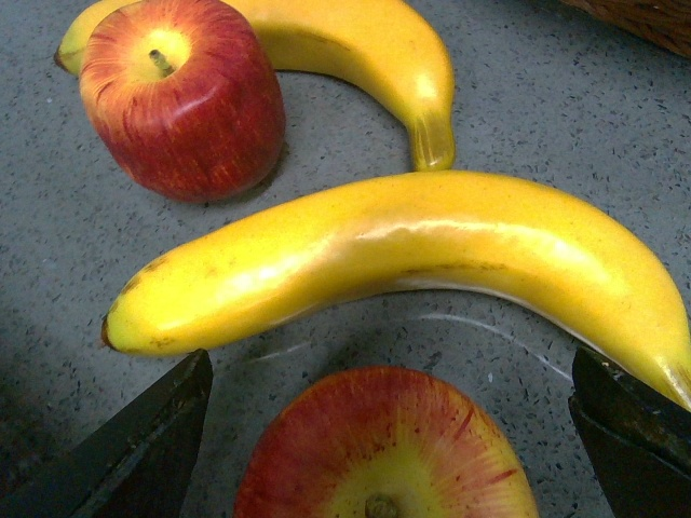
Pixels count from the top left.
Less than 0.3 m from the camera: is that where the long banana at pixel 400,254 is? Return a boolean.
true

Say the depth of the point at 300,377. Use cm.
15.6 cm

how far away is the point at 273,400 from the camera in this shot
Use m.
0.153 m

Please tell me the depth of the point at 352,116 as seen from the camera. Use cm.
20.0 cm

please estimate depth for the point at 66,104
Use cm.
21.8 cm

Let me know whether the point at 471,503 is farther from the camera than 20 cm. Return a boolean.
false

